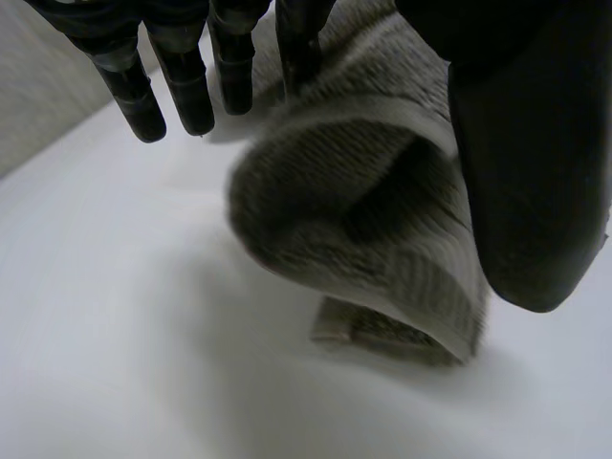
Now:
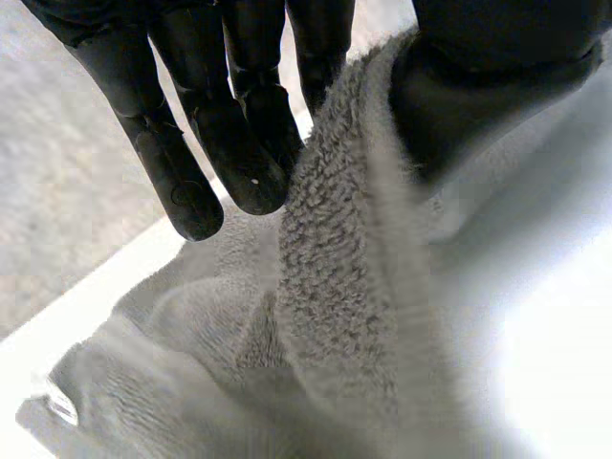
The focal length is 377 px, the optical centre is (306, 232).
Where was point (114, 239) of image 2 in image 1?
[4, 158]
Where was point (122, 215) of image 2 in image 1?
[11, 132]
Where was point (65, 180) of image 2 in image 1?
out of view
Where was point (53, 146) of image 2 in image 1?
out of view
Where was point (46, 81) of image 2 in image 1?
out of view
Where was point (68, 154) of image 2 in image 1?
out of view
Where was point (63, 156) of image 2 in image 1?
out of view
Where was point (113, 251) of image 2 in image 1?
[4, 171]
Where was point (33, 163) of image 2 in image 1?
out of view
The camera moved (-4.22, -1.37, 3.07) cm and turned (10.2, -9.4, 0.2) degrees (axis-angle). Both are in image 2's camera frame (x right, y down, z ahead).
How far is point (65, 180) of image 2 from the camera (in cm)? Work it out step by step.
In image 1: out of view, so can't triangulate
Depth: about 53.2 cm
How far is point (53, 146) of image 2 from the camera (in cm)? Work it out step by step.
In image 1: out of view, so can't triangulate
Depth: about 51.9 cm
